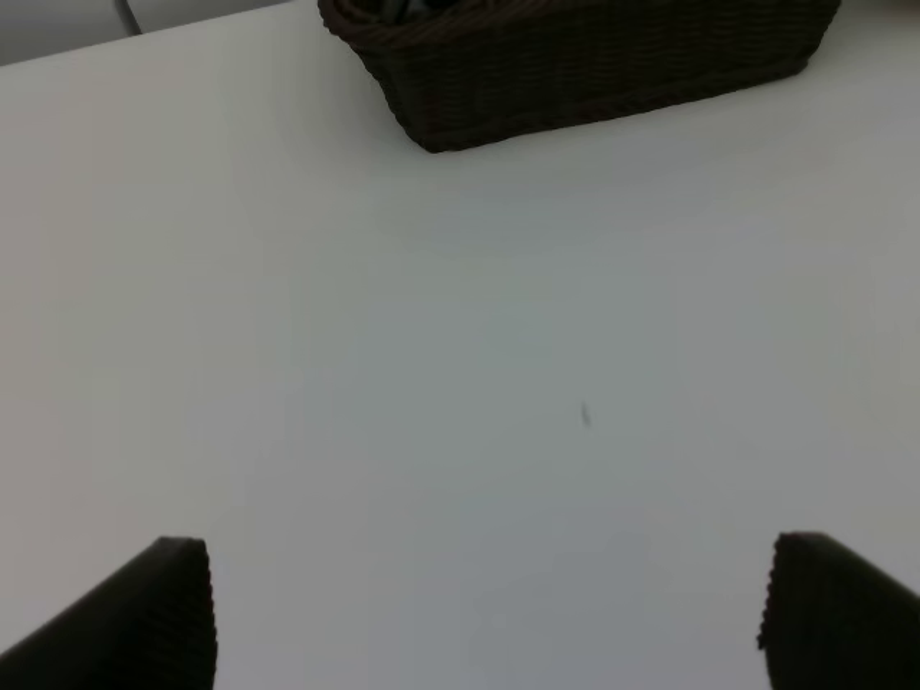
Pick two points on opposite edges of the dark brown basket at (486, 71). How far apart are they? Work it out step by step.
True size: about 23.9 cm
Opposite edges: (374, 76), (789, 76)
Size in the image = 789 - 374 = 415 px
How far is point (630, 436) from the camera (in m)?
0.388
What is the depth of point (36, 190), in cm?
52.3
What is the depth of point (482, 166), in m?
0.497
